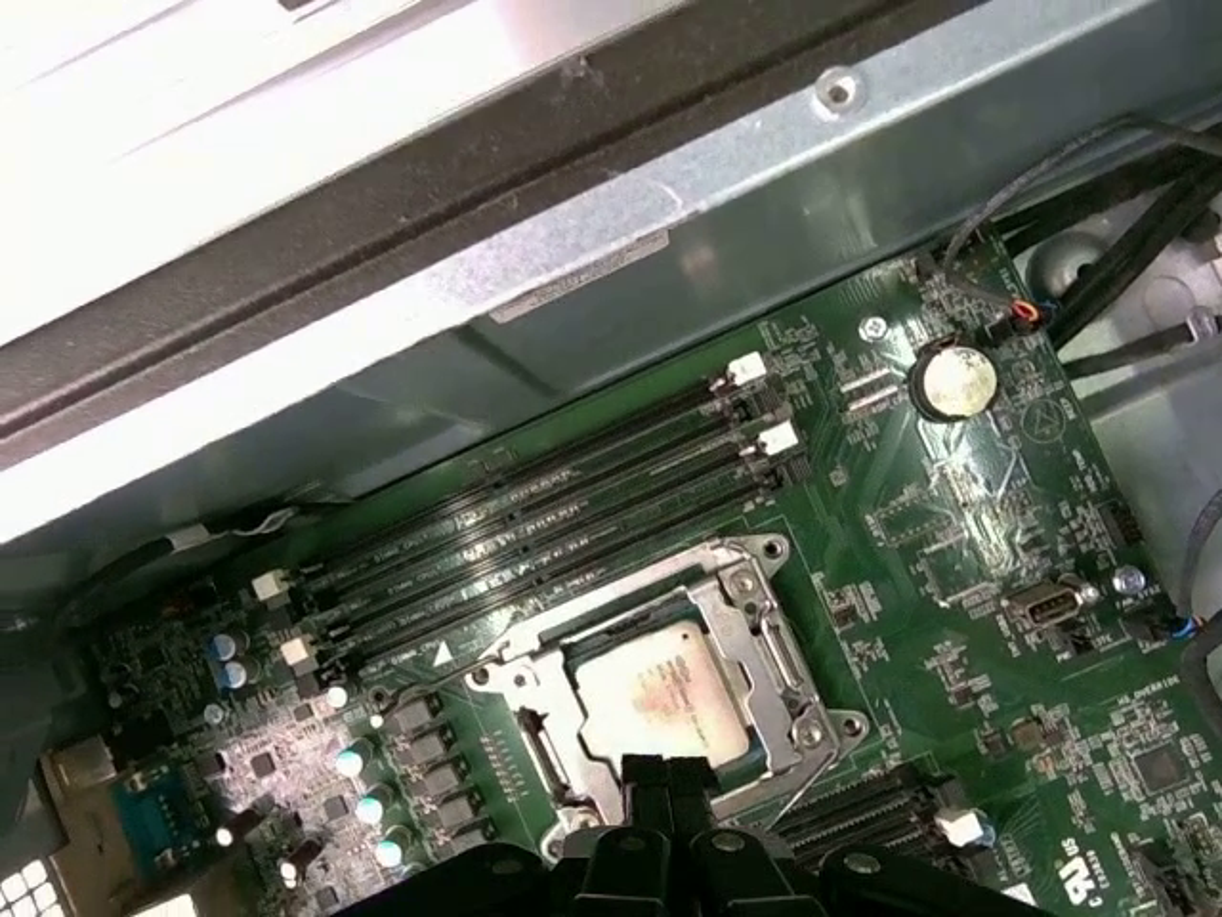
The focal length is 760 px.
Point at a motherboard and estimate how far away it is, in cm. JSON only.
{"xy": [829, 554], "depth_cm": 21.8}
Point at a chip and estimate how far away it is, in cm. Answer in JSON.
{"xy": [655, 696], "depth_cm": 21.4}
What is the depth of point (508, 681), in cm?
22.2
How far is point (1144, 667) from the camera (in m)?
0.211
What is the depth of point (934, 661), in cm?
21.6
